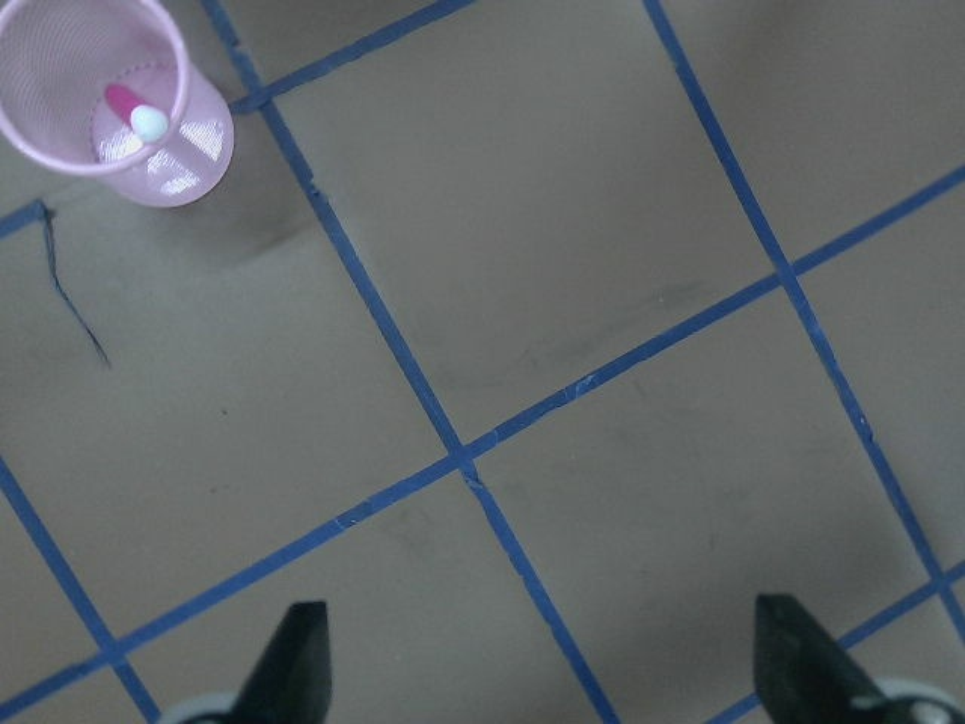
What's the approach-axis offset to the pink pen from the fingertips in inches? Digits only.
6.0
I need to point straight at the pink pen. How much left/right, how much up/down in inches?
left by 6.2, then up by 5.7
